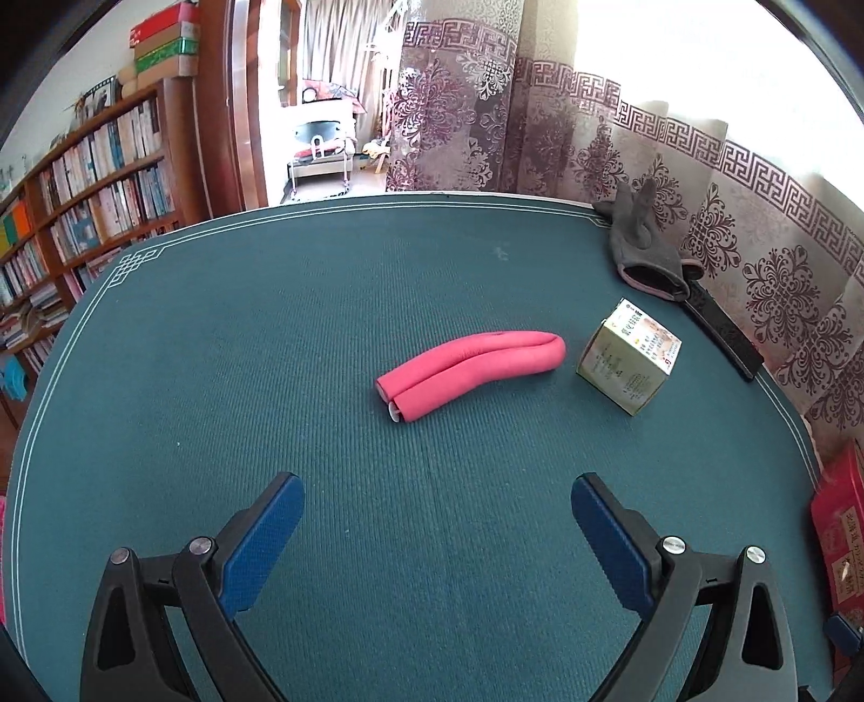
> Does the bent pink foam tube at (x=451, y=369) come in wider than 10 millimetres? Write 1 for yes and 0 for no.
1
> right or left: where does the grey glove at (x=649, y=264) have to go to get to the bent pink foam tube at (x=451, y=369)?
left
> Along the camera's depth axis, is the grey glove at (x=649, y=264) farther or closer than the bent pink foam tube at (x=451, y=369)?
farther
